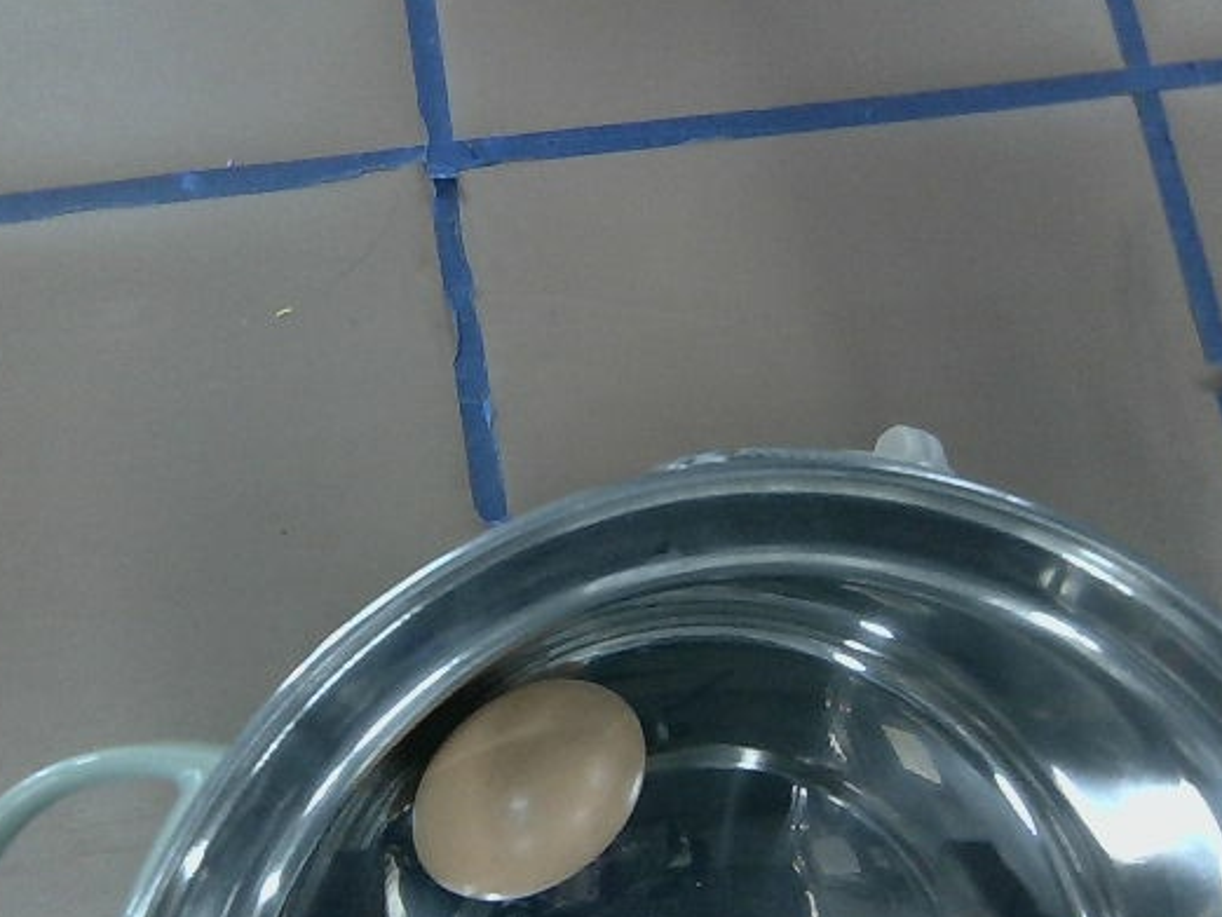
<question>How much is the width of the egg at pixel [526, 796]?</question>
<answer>roughly 2.3 inches</answer>
